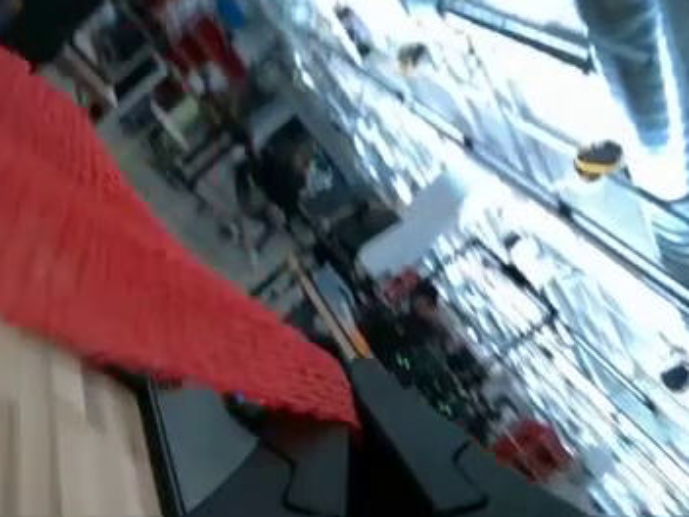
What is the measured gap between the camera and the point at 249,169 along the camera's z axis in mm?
4686

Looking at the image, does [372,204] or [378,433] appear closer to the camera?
[378,433]

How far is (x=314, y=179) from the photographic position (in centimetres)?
494.3

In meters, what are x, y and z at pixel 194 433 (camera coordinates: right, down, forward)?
(-0.680, 0.794, 2.804)

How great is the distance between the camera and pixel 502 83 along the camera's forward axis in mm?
4469

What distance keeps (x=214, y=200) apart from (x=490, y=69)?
2117 mm

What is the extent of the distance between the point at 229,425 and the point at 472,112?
290.5 centimetres

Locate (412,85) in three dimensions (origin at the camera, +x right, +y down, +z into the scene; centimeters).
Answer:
(48.5, -128.3, 487.3)

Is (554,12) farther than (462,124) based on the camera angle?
No

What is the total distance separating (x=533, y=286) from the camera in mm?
4688

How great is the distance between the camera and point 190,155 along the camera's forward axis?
4.647m

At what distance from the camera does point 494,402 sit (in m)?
4.659

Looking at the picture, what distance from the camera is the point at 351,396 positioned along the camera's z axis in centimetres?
8.9

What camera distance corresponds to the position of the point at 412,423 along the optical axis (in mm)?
79

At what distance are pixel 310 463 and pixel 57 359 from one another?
68.9cm

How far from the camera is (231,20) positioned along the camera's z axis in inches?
188.32

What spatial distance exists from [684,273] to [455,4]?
88.72 inches

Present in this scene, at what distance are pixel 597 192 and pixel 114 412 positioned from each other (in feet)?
13.261

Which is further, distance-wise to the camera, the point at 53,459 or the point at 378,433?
the point at 53,459

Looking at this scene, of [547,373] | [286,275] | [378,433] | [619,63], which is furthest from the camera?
[547,373]

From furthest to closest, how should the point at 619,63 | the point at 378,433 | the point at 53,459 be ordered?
the point at 619,63
the point at 53,459
the point at 378,433

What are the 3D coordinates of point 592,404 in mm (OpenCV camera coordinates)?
(1700, 1016, 4581)

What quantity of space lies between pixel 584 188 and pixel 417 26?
1648mm
